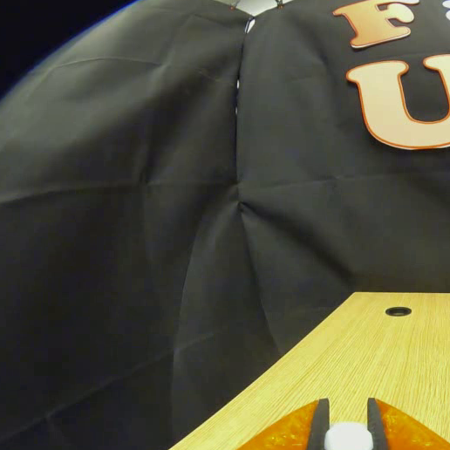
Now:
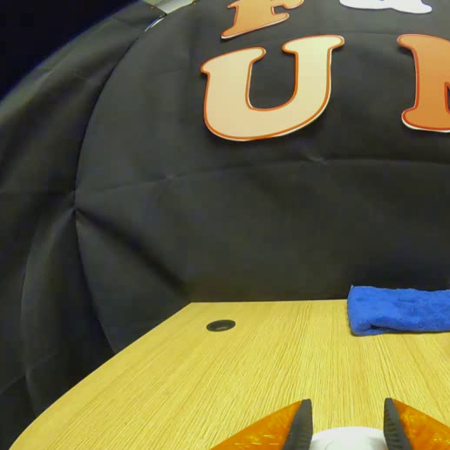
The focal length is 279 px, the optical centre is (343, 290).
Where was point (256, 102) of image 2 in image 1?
[415, 115]
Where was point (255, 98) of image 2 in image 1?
[413, 111]
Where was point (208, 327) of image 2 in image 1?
[387, 312]
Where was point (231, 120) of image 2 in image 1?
[394, 130]
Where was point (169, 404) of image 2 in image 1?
[389, 373]
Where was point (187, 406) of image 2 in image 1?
[407, 375]
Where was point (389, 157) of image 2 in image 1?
out of view
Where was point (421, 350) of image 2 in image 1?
out of view
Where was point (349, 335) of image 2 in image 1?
out of view
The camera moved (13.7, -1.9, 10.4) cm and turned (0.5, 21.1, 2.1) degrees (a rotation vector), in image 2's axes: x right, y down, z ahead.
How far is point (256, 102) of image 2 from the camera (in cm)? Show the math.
In image 1: (415, 115)
Lens distortion: too large to triangulate
Depth ~ 44.4 cm
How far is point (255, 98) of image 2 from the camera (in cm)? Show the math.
In image 1: (413, 111)
Lens distortion: too large to triangulate
Depth ~ 44.0 cm
